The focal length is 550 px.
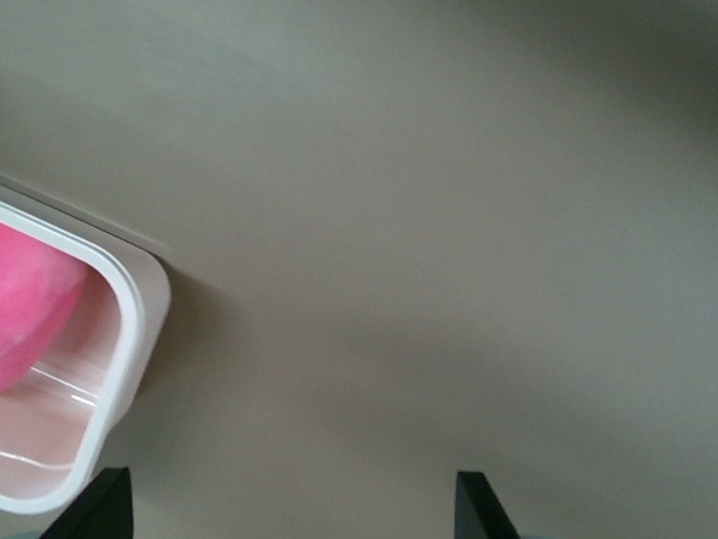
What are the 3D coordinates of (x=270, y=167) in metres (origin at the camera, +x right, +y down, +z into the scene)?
(-0.085, -0.097, 0.526)

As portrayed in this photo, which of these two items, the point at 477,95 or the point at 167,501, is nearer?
the point at 477,95

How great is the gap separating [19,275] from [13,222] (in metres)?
0.064

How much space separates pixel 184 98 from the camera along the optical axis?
0.520m

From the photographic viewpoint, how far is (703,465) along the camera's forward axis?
55.3cm

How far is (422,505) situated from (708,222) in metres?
0.390

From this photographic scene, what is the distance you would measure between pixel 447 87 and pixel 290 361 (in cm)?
30.3

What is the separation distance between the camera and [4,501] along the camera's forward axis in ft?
1.412

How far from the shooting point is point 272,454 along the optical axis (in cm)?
56.6

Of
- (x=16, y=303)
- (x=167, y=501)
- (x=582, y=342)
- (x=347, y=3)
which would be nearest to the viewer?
(x=16, y=303)

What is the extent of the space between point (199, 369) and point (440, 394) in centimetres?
24.5

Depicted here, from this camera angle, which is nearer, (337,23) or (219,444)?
(337,23)

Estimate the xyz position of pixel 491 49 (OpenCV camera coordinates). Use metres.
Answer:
(0.119, -0.199, 0.506)

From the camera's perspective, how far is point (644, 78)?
505 mm

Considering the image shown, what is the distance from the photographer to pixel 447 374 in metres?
0.548

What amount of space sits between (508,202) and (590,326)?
0.145 meters

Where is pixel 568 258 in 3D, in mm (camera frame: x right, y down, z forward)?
(197, -10, 529)

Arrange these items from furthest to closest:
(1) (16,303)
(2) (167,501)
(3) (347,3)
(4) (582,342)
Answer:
(2) (167,501) > (4) (582,342) > (3) (347,3) > (1) (16,303)

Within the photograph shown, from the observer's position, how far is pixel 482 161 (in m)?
0.519

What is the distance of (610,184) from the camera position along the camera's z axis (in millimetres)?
519

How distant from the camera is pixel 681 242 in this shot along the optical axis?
0.524 meters

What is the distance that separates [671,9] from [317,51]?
31.4cm

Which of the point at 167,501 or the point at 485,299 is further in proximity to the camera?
the point at 167,501
